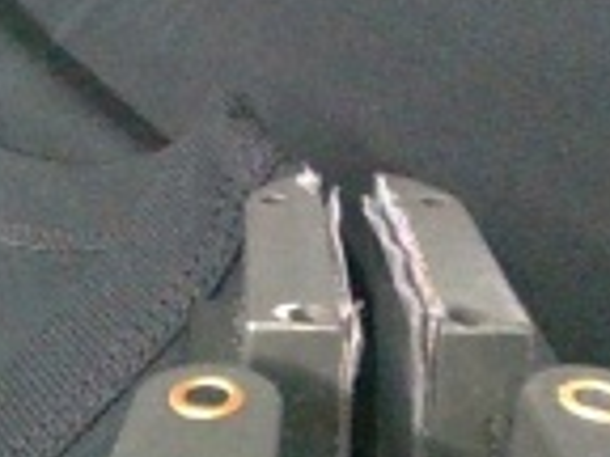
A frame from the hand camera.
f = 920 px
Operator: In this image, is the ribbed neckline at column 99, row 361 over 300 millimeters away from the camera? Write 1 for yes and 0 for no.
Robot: 0
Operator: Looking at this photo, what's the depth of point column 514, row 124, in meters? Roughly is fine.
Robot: approx. 0.15 meters
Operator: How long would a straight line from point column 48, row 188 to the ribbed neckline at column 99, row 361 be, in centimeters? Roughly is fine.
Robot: approx. 4 centimeters
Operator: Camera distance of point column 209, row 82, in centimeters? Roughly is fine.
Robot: approx. 17 centimeters
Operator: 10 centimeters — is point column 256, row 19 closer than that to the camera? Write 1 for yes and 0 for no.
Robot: 0
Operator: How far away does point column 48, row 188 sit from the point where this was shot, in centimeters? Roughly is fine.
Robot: approx. 16 centimeters
